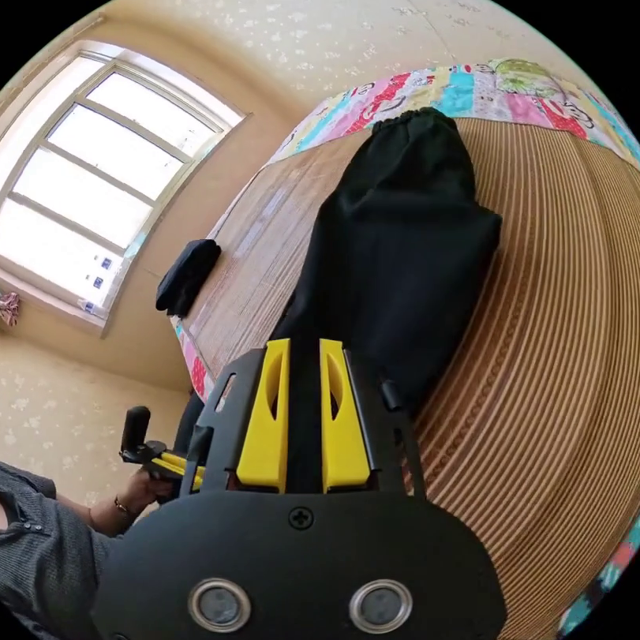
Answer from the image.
Query: Answer this for the image: the spot at pixel (247, 192) closer to the camera than the spot at pixel (206, 245)? Return a boolean.
Result: False
Query: Find the distance between the spot at pixel (118, 226) and the camera. Tell me briefly.
Result: 106.4 centimetres or so.
Query: I'm trying to figure out if the spot at pixel (204, 354) or the spot at pixel (155, 328) is closer to the camera. Which? Tell me briefly.
Result: Should be the spot at pixel (204, 354).
